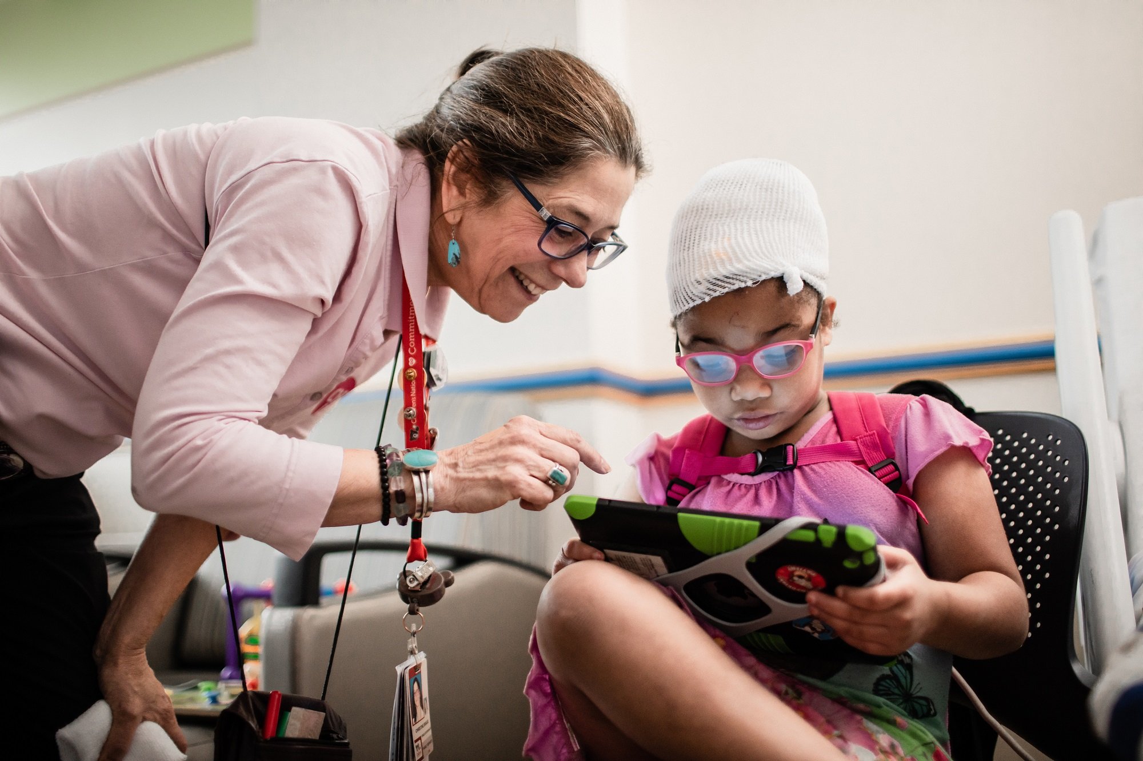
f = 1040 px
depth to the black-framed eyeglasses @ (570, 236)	953 millimeters
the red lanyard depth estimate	971 millimeters
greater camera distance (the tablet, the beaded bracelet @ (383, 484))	The beaded bracelet
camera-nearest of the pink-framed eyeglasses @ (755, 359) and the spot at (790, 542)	The spot at (790, 542)
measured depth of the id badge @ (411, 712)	867 millimeters
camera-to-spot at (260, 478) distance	761 millimeters
